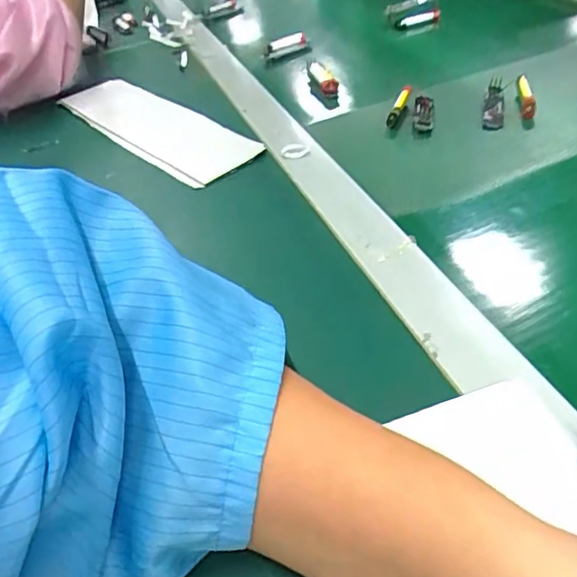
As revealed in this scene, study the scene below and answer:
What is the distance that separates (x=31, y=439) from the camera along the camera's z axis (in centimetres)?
15.6

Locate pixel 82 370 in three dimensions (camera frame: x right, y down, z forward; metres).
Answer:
(-0.065, 0.026, 0.177)

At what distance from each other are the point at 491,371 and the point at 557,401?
0.032 metres

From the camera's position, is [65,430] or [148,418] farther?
[148,418]

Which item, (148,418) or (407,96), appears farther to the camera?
(407,96)

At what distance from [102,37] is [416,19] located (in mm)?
462

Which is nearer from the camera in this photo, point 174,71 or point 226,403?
point 226,403

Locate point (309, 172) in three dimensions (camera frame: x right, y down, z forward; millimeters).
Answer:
(18, -97, 467)

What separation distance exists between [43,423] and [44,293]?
3.8 cm

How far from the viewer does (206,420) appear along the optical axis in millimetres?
192

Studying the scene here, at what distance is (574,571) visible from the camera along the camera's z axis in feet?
0.467

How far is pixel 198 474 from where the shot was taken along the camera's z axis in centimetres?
18.9

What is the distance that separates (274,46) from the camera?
707 millimetres

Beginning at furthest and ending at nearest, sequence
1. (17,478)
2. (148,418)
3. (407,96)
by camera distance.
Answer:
(407,96) → (148,418) → (17,478)

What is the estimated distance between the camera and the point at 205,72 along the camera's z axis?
2.346 ft

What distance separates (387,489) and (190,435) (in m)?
0.068

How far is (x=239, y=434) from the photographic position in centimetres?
19.1

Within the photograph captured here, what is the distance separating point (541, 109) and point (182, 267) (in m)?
0.379

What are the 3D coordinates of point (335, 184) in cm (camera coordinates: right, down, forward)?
(3.7, -8.1, 43.6)

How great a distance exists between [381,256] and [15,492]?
254 mm

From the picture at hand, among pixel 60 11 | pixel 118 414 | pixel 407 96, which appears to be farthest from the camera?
pixel 60 11

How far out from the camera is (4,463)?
0.150m

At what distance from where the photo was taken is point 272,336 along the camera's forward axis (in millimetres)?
225
